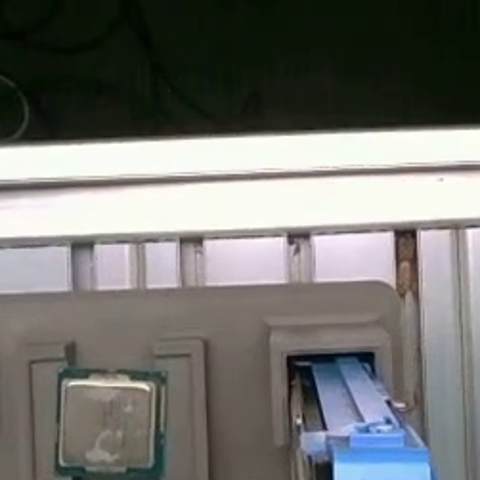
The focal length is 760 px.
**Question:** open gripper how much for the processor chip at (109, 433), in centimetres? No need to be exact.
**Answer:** ~3 cm

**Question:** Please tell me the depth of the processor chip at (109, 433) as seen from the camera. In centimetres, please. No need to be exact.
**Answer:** ~26 cm

